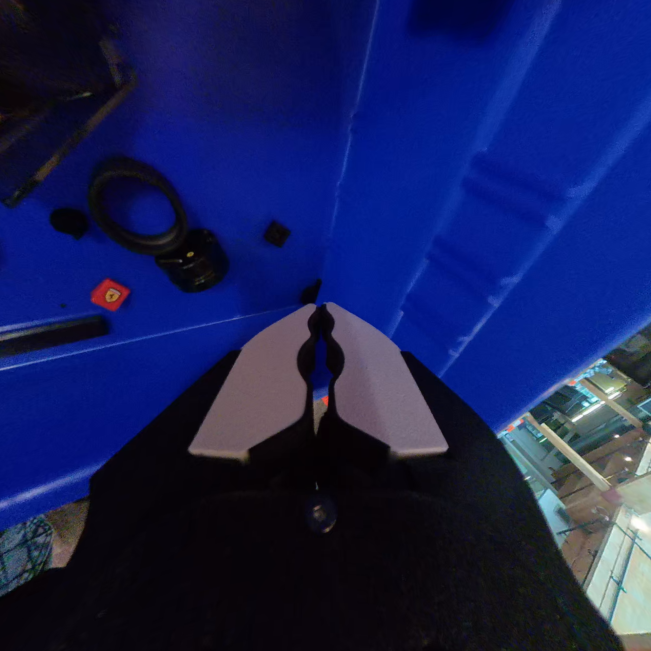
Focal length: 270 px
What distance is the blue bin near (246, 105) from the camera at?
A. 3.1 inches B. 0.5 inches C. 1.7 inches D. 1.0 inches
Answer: A. 3.1 inches
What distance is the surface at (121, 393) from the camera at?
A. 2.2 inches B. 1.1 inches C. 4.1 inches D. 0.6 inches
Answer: C. 4.1 inches
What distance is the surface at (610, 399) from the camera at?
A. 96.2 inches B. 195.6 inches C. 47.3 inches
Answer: B. 195.6 inches
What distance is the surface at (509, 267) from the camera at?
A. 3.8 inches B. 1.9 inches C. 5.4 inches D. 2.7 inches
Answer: D. 2.7 inches
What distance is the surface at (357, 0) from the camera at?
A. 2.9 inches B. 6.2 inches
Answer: A. 2.9 inches
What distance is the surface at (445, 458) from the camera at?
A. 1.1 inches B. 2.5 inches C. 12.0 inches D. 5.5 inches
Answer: B. 2.5 inches
